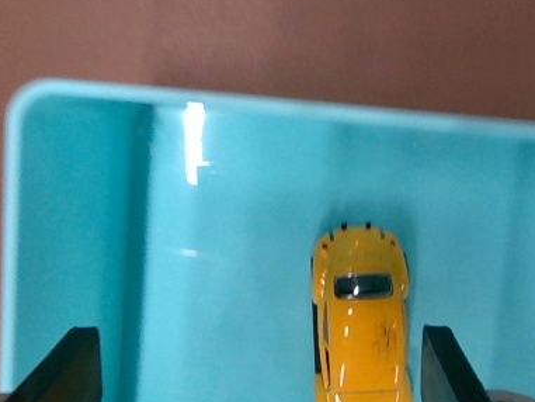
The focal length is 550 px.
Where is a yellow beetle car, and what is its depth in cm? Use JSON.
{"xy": [362, 350], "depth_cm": 23.1}
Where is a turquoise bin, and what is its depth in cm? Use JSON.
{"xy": [68, 208], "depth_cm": 21.1}
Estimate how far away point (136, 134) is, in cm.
26.9
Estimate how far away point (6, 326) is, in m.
0.18
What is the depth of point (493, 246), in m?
0.28
